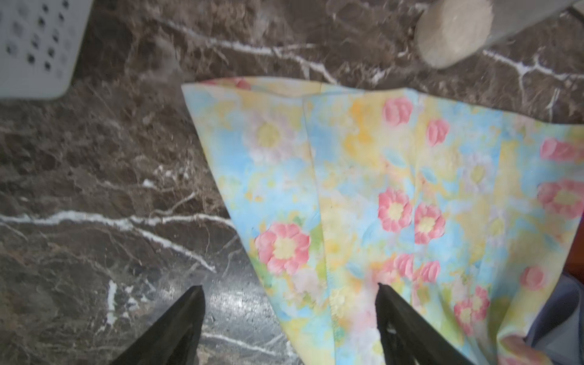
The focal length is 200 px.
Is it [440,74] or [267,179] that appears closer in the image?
[267,179]

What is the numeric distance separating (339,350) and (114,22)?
35.7cm

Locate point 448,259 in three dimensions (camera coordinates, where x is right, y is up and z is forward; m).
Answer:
(0.192, -0.089, 0.246)

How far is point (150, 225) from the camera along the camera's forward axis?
190 millimetres

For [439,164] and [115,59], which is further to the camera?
[439,164]

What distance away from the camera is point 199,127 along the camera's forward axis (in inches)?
7.46

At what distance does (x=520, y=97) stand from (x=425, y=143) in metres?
0.159

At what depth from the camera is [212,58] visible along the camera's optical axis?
0.191m

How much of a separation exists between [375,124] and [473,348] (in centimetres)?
29.1

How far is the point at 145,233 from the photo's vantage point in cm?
18.9

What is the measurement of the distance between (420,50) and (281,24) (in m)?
0.159

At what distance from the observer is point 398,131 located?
0.227 meters

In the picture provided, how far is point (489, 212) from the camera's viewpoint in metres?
0.260

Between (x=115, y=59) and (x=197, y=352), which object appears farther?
(x=197, y=352)

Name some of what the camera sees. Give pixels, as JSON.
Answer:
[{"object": "white perforated basket", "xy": [32, 47]}, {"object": "glass jar", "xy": [455, 29]}]

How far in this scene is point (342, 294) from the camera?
21.1 cm

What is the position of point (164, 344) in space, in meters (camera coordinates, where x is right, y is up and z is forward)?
(-0.041, -0.050, 0.066)

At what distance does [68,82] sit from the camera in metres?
0.163
